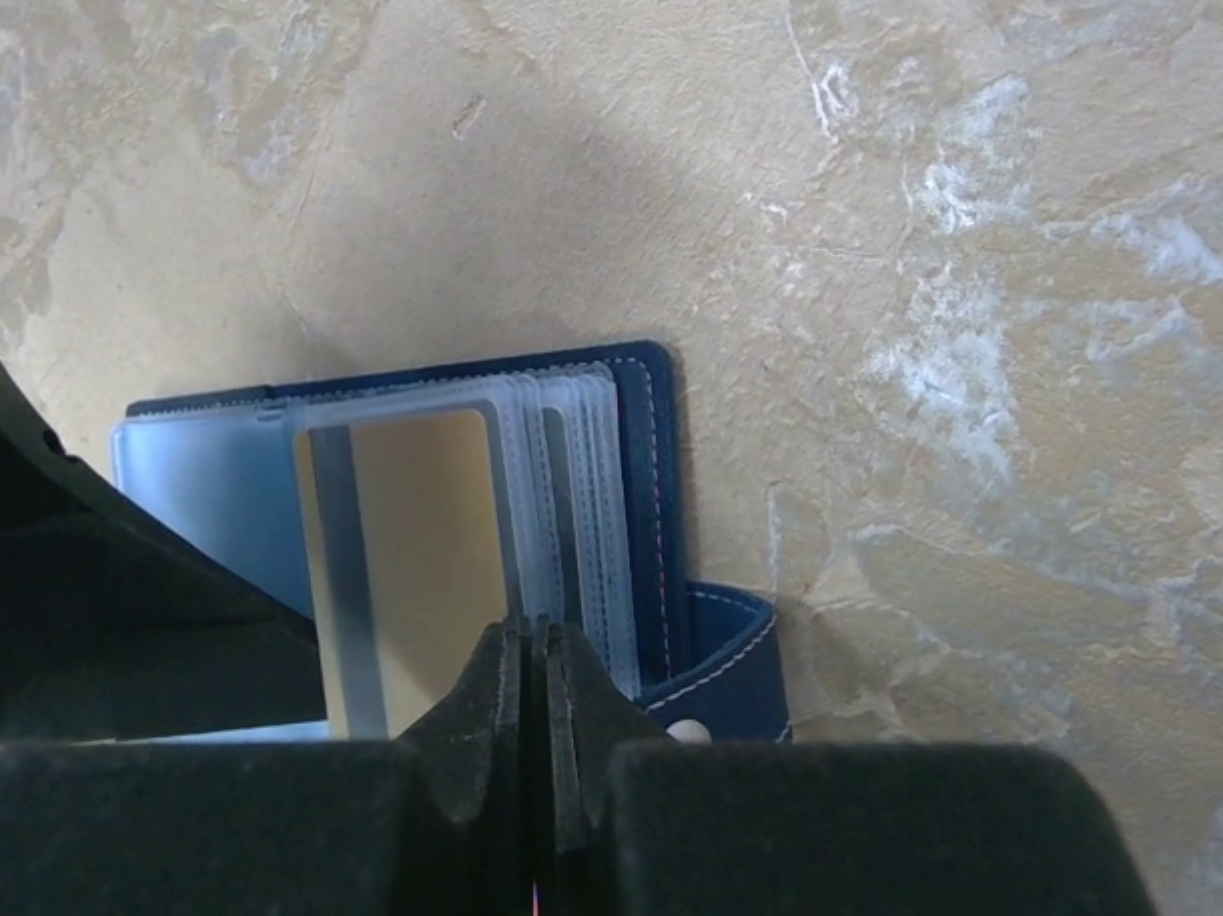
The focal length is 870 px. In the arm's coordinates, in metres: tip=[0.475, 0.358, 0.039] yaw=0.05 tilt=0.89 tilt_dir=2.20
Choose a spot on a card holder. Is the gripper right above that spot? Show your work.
Card holder: pixel (187, 435)
Spot straight below the gripper: (559, 592)
Offset right in the picture ≈ -0.110 m
Offset up in the picture ≈ 0.022 m
Picture right, in the arm's axes = (cos(yaw), sin(yaw)) = (cos(0.05), sin(0.05)) = (0.999, 0.050)
Picture up, in the arm's axes = (-sin(yaw), cos(yaw)) = (-0.050, 0.999)
Move = offset right * picture right + offset up * picture up = -0.110 * (0.999, 0.050) + 0.022 * (-0.050, 0.999) = (-0.111, 0.016) m
New position = tip + move = (0.475, 0.358) + (-0.111, 0.016) = (0.364, 0.374) m
Distance to move = sqrt((-0.111)^2 + 0.016^2) = 0.112 m
Lined up (within 0.02 m)? 0.112 >= 0.02, so no
